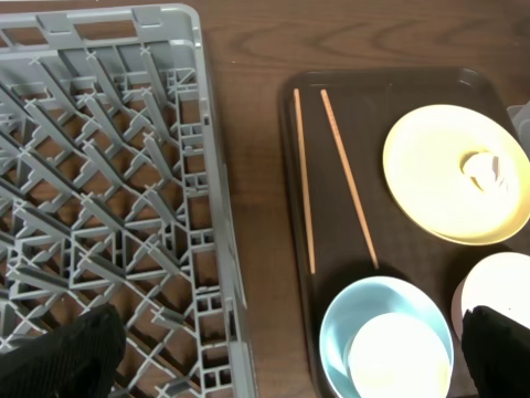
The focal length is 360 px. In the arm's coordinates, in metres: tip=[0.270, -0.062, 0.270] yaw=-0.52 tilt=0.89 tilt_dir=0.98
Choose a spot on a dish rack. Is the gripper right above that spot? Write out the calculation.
Dish rack: pixel (63, 202)
Going straight down, the gripper lands at: (264, 353)
Error right in the image: about -0.222 m
Error up in the image: about 0.147 m
Image right, in the arm's axes = (cos(yaw), sin(yaw)) = (cos(-0.52), sin(-0.52)) = (0.868, -0.497)
Image up, in the arm's axes = (-sin(yaw), cos(yaw)) = (0.497, 0.868)
Move = error right * image right + error up * image up = -0.222 * (0.868, -0.497) + 0.147 * (0.497, 0.868) = (-0.120, 0.238) m
Goal = tip + move = (0.270, -0.062) + (-0.120, 0.238) = (0.150, 0.176) m
Length of the move = sqrt((-0.120)^2 + 0.238^2) = 0.267 m
Lined up (within 0.02 m)? 0.267 >= 0.02, so no
